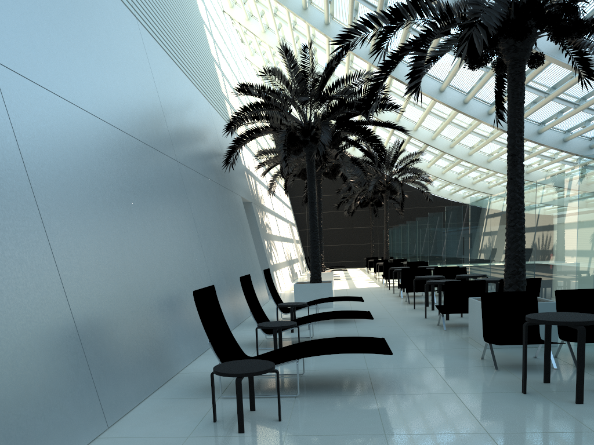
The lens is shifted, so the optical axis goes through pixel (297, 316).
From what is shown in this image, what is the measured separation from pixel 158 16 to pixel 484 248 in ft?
29.8

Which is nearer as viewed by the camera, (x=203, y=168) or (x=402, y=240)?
(x=203, y=168)

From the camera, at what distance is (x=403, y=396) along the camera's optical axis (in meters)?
5.16

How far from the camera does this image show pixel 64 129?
517 centimetres

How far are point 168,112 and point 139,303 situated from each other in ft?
16.7

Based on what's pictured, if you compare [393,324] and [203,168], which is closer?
[393,324]

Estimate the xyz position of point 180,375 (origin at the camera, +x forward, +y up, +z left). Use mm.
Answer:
(6443, -756, 1489)

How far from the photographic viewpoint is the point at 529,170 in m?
23.8

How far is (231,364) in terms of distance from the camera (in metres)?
4.62

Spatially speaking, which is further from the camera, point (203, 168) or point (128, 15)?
point (203, 168)

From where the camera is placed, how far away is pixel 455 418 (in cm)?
446

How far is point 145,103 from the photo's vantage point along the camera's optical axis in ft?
26.6

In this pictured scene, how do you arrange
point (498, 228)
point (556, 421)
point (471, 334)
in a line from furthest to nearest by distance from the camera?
point (498, 228) > point (471, 334) > point (556, 421)

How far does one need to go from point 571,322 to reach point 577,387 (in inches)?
23.9

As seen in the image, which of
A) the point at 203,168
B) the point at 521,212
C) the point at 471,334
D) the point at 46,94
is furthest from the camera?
the point at 203,168

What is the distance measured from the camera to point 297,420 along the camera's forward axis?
15.0 feet

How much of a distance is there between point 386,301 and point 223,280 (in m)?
5.60

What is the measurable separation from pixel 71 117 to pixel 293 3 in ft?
52.3

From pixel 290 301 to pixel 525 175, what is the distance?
50.9 feet

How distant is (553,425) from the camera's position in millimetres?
4181

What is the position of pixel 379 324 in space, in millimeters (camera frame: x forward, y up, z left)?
(10032, -153, -1628)

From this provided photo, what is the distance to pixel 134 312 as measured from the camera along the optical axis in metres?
5.73

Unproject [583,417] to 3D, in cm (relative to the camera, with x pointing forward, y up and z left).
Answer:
(434, -87, -246)
